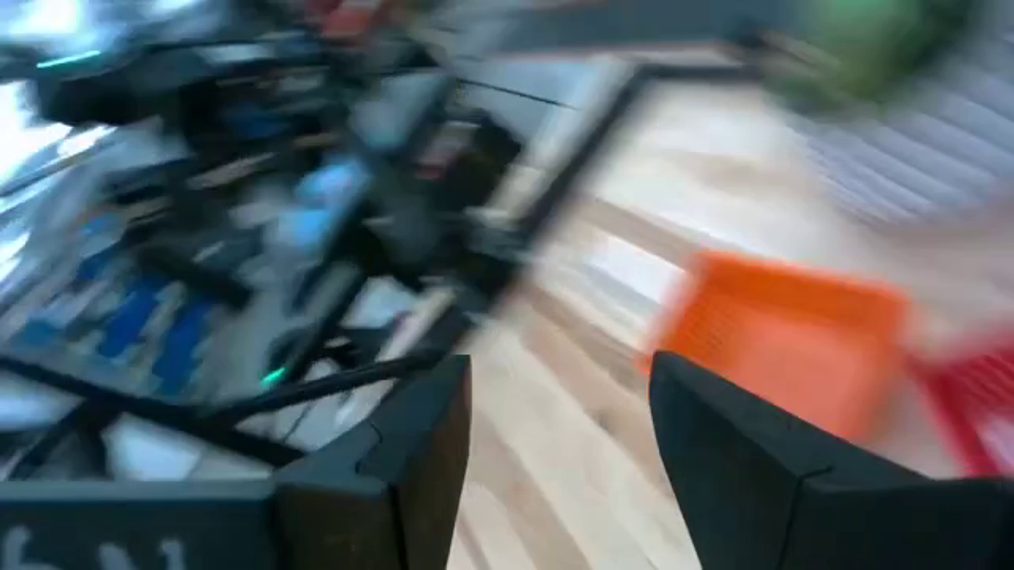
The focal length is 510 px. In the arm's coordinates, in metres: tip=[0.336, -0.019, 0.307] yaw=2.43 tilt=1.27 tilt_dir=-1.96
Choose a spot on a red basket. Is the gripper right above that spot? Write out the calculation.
Red basket: at (967, 382)
Where the gripper would land: below the picture
Error right in the picture: about 0.066 m
Error up in the picture: about 0.111 m
Picture right, in the arm's axes = (cos(yaw), sin(yaw)) = (cos(2.43), sin(2.43)) = (-0.757, 0.653)
Picture up, in the arm's axes = (-sin(yaw), cos(yaw)) = (-0.653, -0.757)
Move = error right * picture right + error up * picture up = 0.066 * (-0.757, 0.653) + 0.111 * (-0.653, -0.757) = (-0.122, -0.041) m
Goal = tip + move = (0.336, -0.019) + (-0.122, -0.041) = (0.214, -0.060) m
Distance to move = sqrt((-0.122)^2 + (-0.041)^2) = 0.129 m
Lined up (within 0.02 m)? 0.129 >= 0.02, so no
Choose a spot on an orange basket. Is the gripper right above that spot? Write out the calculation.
Orange basket: at (789, 330)
Where the gripper would land: below the picture
Error right in the picture: about -0.009 m
Error up in the picture: about 0.198 m
Picture right, in the arm's axes = (cos(yaw), sin(yaw)) = (cos(2.43), sin(2.43)) = (-0.757, 0.653)
Picture up, in the arm's axes = (-sin(yaw), cos(yaw)) = (-0.653, -0.757)
Move = error right * picture right + error up * picture up = -0.009 * (-0.757, 0.653) + 0.198 * (-0.653, -0.757) = (-0.122, -0.156) m
Goal = tip + move = (0.336, -0.019) + (-0.122, -0.156) = (0.214, -0.175) m
Distance to move = sqrt((-0.122)^2 + (-0.156)^2) = 0.198 m
Lined up (within 0.02 m)? 0.198 >= 0.02, so no
